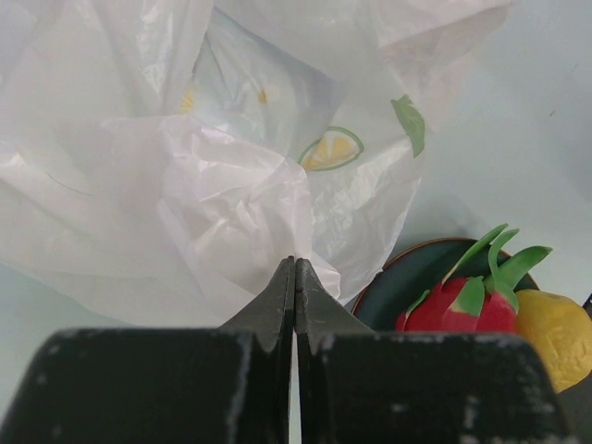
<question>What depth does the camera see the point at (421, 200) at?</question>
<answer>around 0.355 m</answer>
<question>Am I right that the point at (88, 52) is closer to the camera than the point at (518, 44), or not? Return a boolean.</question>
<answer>true</answer>
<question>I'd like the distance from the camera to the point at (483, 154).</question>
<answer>around 0.369 m</answer>
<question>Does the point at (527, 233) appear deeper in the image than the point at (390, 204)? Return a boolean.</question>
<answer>true</answer>
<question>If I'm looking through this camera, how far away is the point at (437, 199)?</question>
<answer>around 0.358 m</answer>
